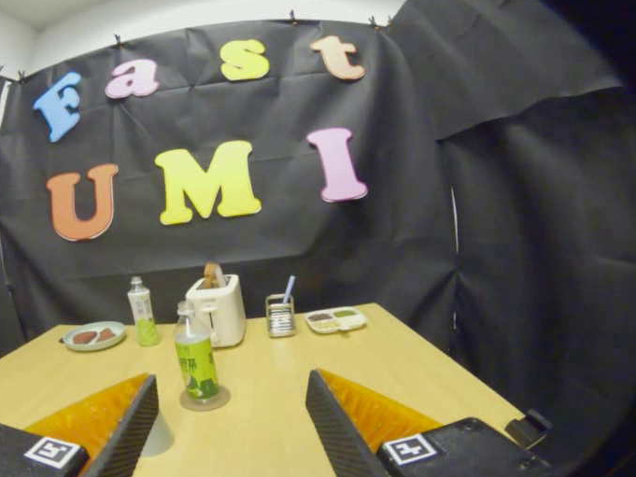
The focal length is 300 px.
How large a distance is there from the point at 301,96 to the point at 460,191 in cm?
72.4

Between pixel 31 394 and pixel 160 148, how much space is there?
96.1 cm

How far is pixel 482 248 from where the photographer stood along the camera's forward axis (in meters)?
0.96

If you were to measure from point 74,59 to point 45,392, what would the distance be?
1573 millimetres

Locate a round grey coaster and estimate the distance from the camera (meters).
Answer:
[204,399], 0.414 meters

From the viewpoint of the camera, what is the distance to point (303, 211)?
1.01m

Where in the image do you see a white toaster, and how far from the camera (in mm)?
[218,309], 655 mm

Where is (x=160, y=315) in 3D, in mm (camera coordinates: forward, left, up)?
(875, 517, -296)

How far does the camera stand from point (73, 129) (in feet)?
2.69

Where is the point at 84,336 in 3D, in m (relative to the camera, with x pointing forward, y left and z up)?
(0.623, 0.648, -0.324)

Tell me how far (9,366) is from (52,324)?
47.7cm

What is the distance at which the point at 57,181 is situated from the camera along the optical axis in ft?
2.61

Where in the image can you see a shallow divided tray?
(336, 319)

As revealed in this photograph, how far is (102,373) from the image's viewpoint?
0.45m

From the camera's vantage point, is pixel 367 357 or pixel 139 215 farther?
pixel 139 215

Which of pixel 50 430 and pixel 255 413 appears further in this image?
pixel 255 413

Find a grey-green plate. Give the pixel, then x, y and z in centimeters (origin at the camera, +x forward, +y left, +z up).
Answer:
[93,336], at (64.3, 62.6, -32.7)

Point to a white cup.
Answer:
[156,438]

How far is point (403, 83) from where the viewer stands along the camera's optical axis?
3.681ft

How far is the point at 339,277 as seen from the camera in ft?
3.38

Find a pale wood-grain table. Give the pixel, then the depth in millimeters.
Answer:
(262, 466), 255 millimeters

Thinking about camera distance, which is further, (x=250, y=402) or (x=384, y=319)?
(x=384, y=319)

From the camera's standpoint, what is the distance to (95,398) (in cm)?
8.6
